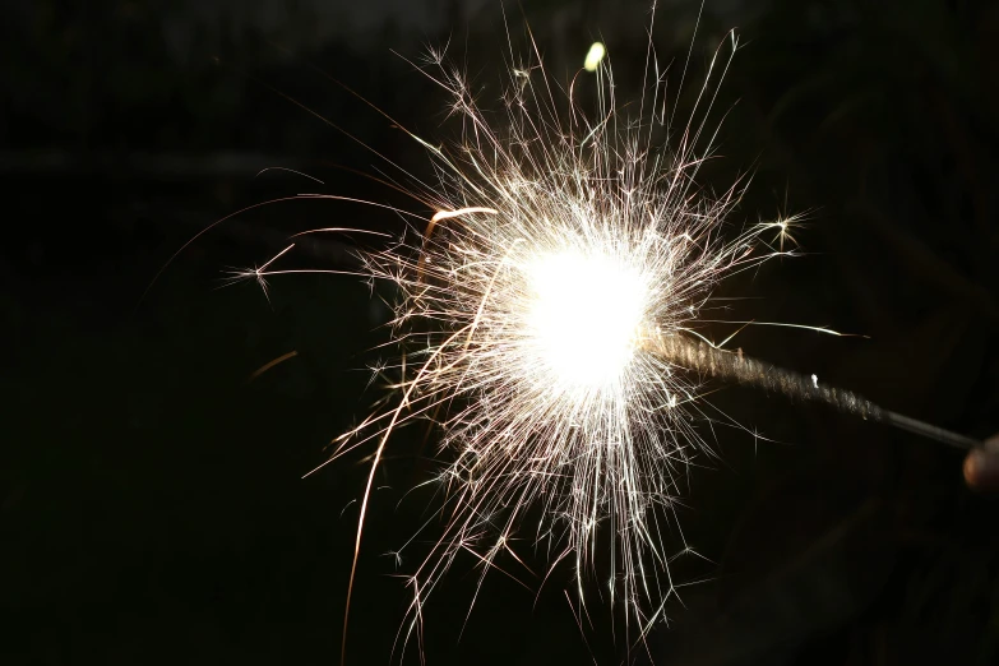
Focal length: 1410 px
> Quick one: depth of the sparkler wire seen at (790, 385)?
about 14.2 inches
